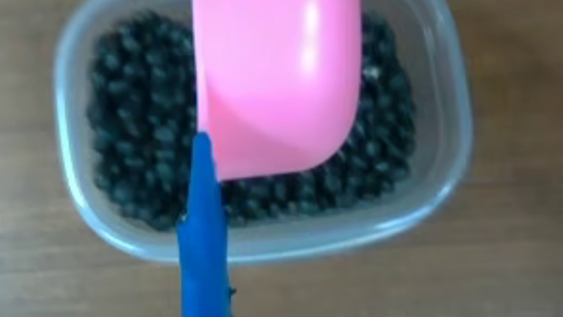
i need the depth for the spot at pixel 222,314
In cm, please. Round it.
8cm

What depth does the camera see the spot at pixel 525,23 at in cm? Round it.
33cm

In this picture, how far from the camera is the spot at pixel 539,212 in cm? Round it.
32cm

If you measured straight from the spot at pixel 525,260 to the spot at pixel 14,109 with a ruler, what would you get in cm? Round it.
27cm

